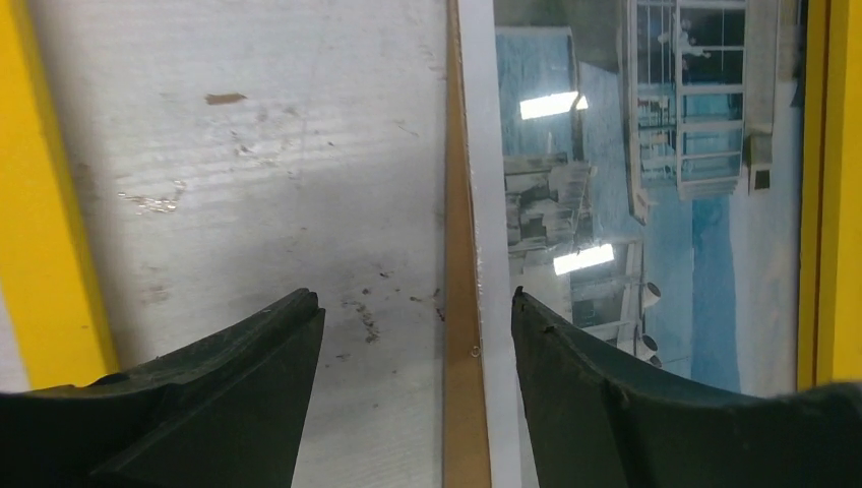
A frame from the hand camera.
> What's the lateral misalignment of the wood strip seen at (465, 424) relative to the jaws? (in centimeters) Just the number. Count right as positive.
2.1
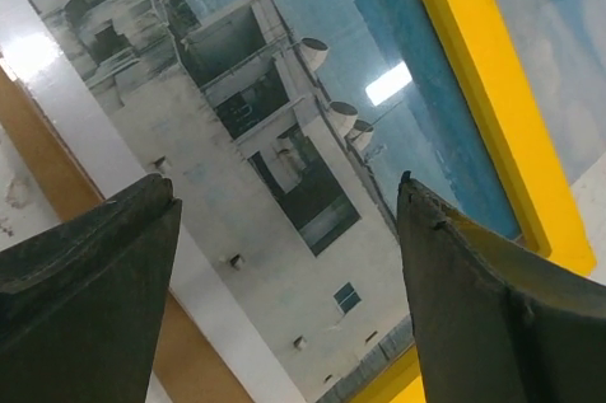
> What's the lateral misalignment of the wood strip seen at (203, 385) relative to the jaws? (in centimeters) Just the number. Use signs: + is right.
-2.7
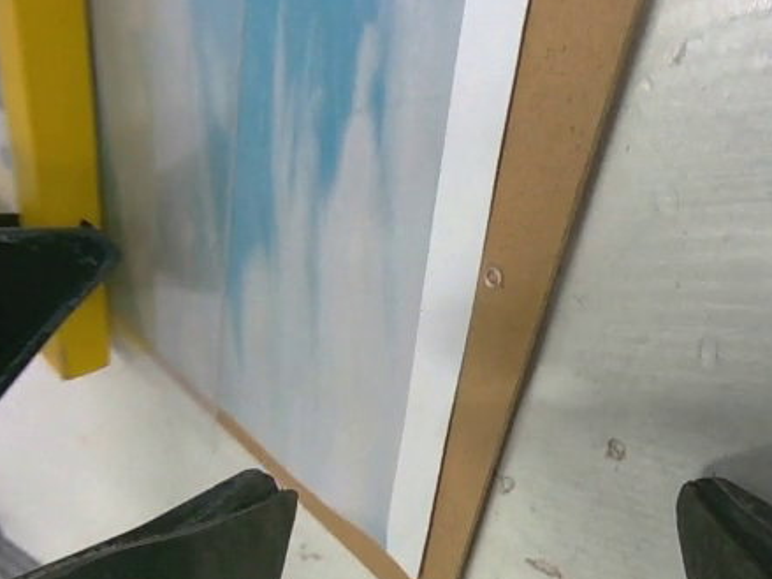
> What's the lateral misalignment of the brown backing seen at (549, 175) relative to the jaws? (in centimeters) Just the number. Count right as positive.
1.3
